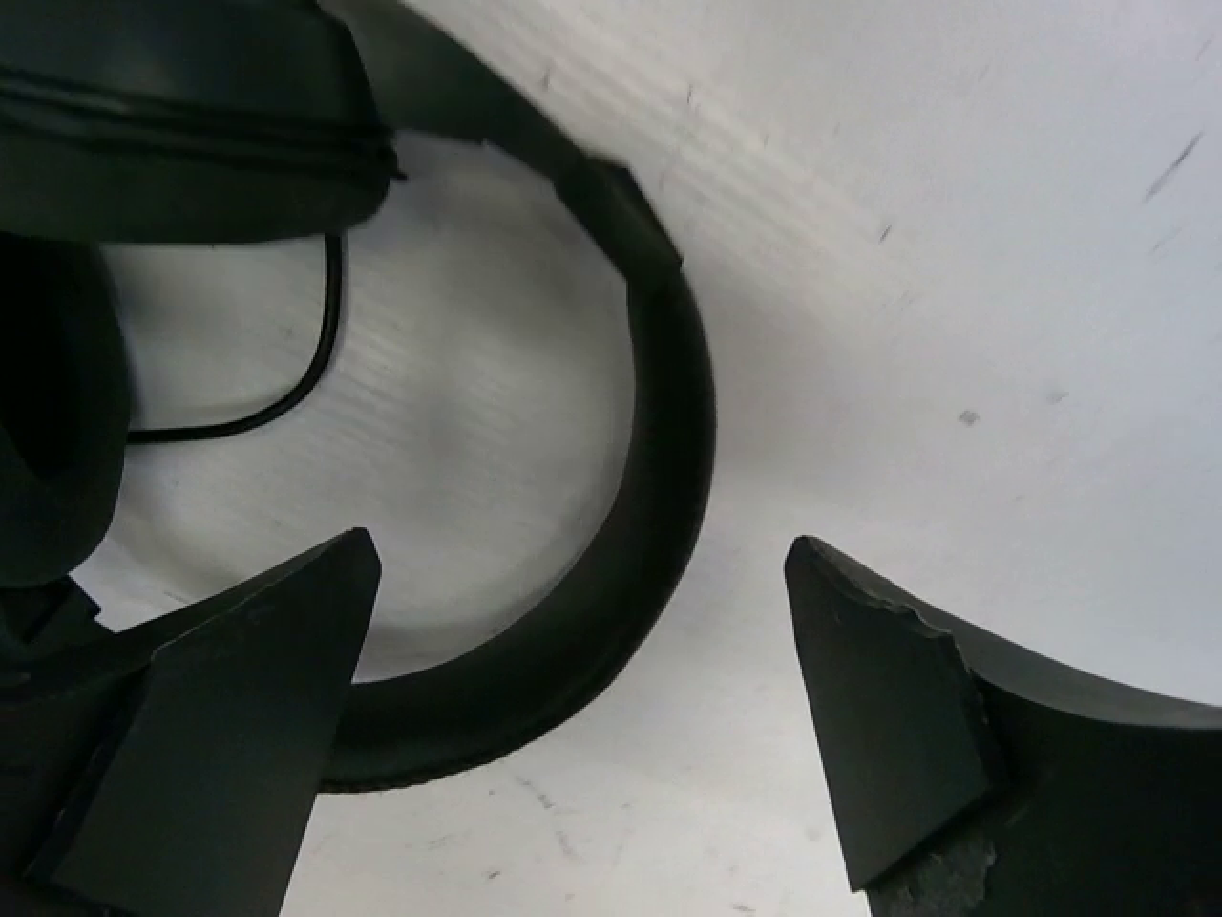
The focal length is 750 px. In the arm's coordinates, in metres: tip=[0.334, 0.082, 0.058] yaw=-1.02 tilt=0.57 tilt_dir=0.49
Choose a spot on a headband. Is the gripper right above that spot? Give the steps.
Headband: at (659, 461)
Spot straight below the gripper: (579, 482)
Offset right in the image ≈ 0.018 m
Offset up in the image ≈ 0.011 m
Image right, in the arm's axes = (cos(yaw), sin(yaw)) = (cos(-1.02), sin(-1.02)) = (0.523, -0.852)
Image up, in the arm's axes = (-sin(yaw), cos(yaw)) = (0.852, 0.523)
Move = offset right × image right + offset up × image up = 0.018 × (0.523, -0.852) + 0.011 × (0.852, 0.523) = (0.019, -0.010) m
Target = tip + move = (0.334, 0.082) + (0.019, -0.010) = (0.353, 0.072) m
Length of the move = √(0.019² + (-0.010)²) = 0.021 m
Lined up (within 0.02 m)? 0.021 ≥ 0.02, so no
